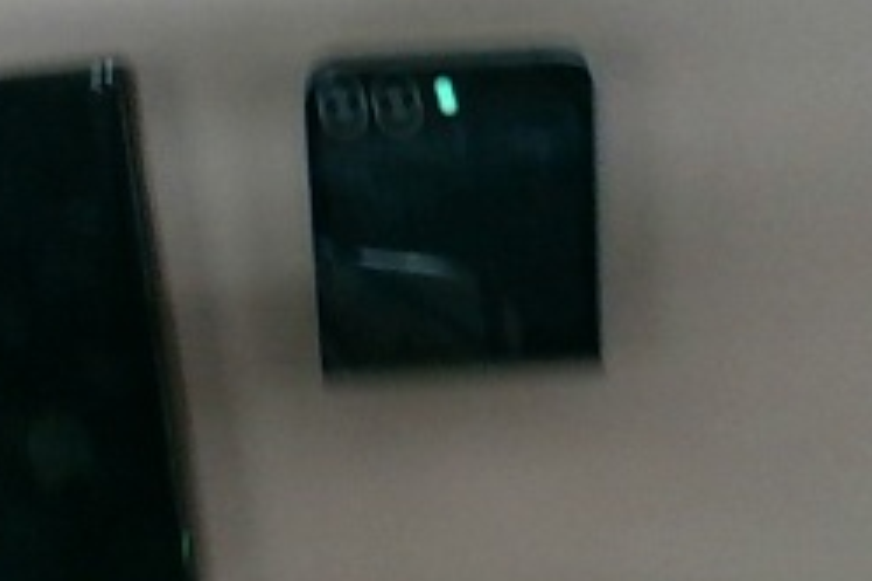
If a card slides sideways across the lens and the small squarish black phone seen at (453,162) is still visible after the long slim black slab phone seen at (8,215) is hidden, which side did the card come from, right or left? left
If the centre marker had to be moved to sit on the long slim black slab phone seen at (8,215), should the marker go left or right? left
